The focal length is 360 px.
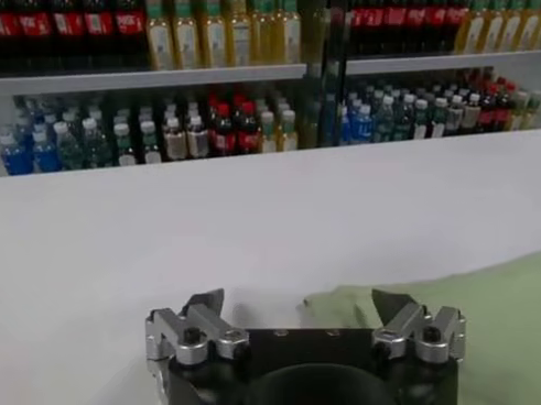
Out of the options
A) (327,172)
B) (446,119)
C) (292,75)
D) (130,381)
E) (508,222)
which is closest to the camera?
(130,381)

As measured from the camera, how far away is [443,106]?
1257mm

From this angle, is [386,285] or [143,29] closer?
[386,285]

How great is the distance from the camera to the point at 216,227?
1.006 ft

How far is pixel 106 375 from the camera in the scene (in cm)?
19.8

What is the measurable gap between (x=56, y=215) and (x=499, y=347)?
348 millimetres

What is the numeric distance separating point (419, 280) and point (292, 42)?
940 millimetres

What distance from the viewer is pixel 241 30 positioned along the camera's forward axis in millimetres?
997

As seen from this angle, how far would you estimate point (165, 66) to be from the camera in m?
0.99

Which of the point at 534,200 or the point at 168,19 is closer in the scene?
the point at 534,200

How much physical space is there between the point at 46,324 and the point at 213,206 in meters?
0.15

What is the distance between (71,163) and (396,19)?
41.12 inches

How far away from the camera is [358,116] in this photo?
121.8 cm

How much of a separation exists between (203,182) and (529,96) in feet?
4.92

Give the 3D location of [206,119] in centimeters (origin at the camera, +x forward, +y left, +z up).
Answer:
(114.2, 19.8, 25.9)

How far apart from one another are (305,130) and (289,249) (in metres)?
0.94

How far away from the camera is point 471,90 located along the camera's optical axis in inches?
53.49

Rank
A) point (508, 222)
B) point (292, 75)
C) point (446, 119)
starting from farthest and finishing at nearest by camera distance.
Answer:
point (446, 119), point (292, 75), point (508, 222)

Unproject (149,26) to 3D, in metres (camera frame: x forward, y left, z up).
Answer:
(0.945, 0.312, 0.452)

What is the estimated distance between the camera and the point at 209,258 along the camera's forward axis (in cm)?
27.5

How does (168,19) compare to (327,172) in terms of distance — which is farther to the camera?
(168,19)

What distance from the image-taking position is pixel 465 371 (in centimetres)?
19.9

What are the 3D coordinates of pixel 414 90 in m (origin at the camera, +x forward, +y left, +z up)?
(1.386, -0.555, 0.428)
